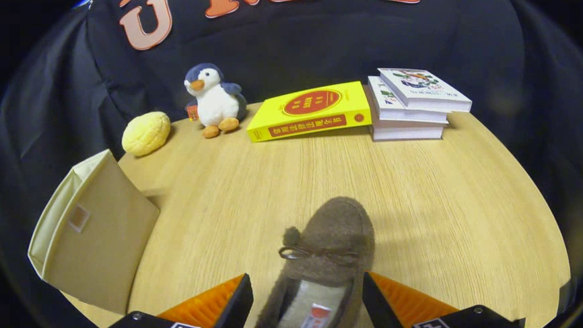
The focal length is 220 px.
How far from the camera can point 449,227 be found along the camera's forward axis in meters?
0.229

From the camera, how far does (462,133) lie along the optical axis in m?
0.379

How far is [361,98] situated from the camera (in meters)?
0.423

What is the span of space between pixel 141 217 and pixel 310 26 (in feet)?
2.211

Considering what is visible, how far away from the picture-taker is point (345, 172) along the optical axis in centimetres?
35.6

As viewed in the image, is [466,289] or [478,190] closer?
[466,289]

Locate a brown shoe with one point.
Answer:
(317, 275)

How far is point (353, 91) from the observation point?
46.2 cm

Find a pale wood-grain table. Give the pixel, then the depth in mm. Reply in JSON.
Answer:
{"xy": [462, 207], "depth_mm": 248}

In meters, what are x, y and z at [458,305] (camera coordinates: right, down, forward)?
(0.184, 0.172, 0.139)

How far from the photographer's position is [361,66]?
22.99 inches

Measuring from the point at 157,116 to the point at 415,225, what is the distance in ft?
2.326

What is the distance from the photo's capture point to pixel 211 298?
0.098m

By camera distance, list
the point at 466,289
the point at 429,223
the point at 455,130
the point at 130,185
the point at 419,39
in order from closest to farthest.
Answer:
the point at 466,289 < the point at 429,223 < the point at 130,185 < the point at 455,130 < the point at 419,39

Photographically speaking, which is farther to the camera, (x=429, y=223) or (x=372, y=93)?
(x=372, y=93)

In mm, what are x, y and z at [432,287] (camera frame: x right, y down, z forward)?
(156, 153, 170)

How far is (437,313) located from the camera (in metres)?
0.064

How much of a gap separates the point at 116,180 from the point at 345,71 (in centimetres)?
65.1

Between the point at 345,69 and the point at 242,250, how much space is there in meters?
0.612
